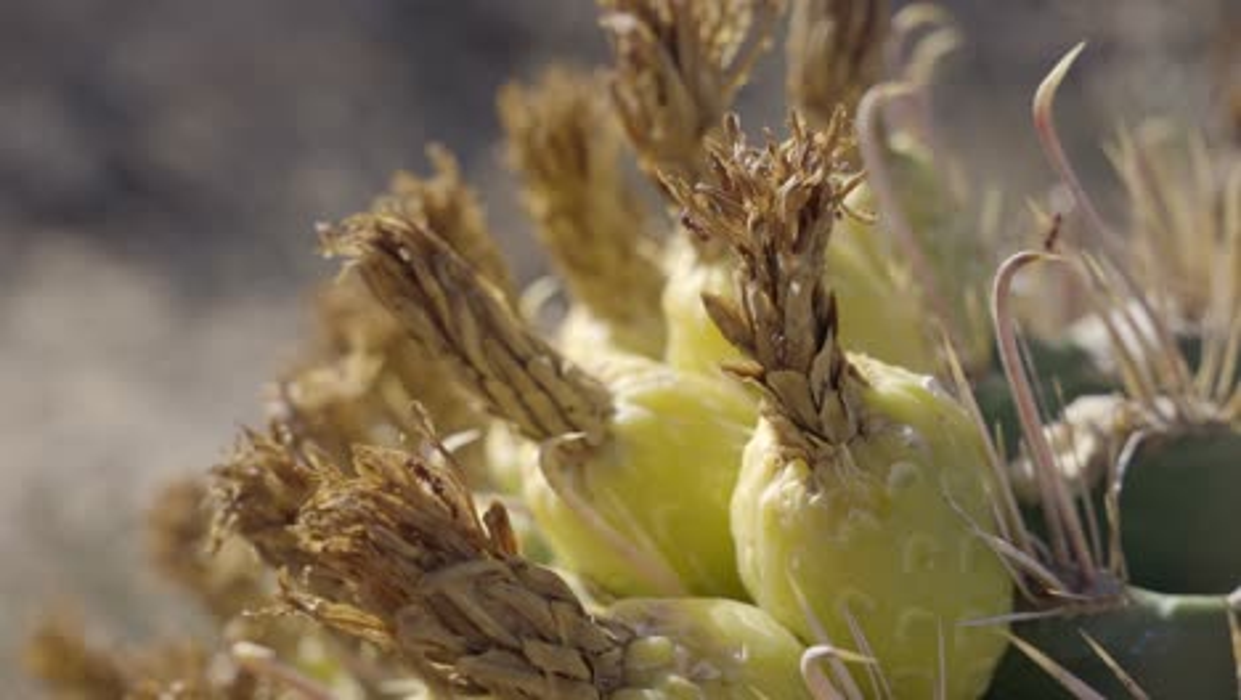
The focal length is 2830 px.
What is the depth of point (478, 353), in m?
0.332
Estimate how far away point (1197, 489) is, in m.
0.351
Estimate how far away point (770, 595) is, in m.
0.315
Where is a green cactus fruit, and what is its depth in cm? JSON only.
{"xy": [844, 274], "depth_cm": 35.6}
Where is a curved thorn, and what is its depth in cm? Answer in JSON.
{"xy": [1032, 420], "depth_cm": 31.7}
